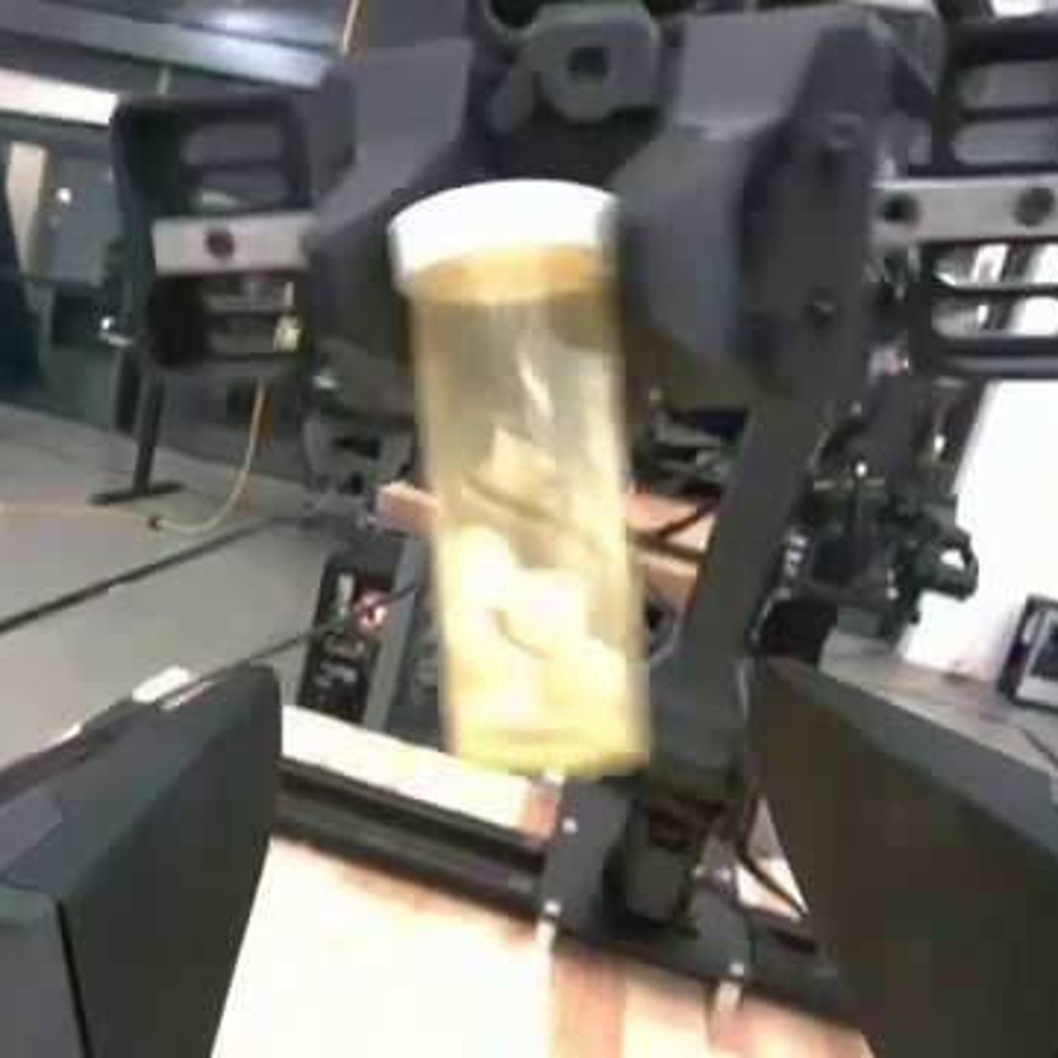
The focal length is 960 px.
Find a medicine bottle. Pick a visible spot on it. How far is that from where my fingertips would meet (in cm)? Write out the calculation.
Where the fingertips would meet: at (512, 704), depth ≈ 11.0 cm
Medicine bottle: at (524, 474), depth ≈ 10.4 cm
Forward = object depth − fingertip depth = 10.4 − 11.0 = -0.6 cm
Right of the fingertips ≈ 0.1 cm
Down from the fingertips ≈ -2.6 cm
Distance = √(forward² + right² + down²) = √((-0.6)² + 0.1² + (-2.6)²) = 2.7 cm
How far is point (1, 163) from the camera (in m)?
5.145
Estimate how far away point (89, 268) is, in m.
5.175
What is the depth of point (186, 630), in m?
3.358
